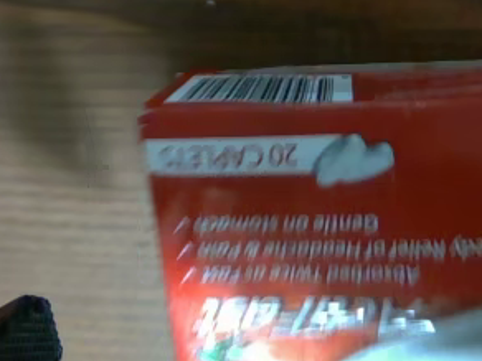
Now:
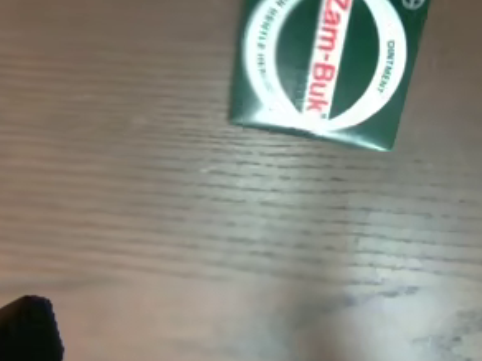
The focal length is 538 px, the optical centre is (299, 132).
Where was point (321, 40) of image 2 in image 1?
out of view
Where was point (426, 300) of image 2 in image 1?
out of view
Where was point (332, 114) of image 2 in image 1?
out of view
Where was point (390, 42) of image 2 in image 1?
out of view
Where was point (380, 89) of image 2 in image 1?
out of view
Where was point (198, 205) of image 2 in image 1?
out of view
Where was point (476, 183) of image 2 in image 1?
out of view
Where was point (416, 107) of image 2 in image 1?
out of view
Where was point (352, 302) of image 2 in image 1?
out of view
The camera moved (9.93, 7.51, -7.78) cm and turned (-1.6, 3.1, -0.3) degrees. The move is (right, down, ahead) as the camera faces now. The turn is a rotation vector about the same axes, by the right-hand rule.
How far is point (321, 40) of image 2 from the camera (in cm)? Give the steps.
Same point in image 1: out of view, so can't triangulate
Depth ≈ 18.3 cm
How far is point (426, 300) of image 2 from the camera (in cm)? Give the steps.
Same point in image 1: out of view, so can't triangulate
Depth ≈ 25.1 cm
